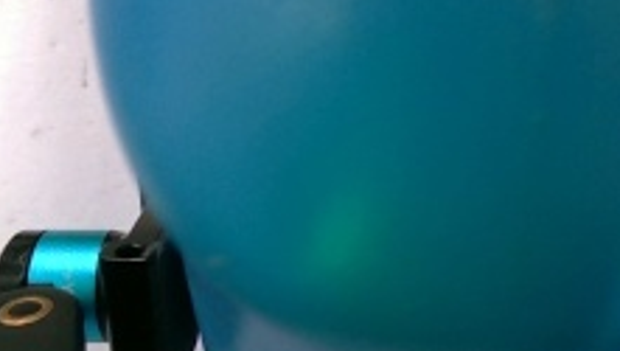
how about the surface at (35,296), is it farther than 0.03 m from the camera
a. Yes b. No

a

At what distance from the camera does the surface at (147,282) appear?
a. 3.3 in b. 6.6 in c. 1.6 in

a

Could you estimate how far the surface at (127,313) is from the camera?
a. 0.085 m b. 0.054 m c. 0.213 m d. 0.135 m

a

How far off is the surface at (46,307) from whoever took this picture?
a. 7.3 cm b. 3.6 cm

a

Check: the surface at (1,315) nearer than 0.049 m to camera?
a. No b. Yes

a

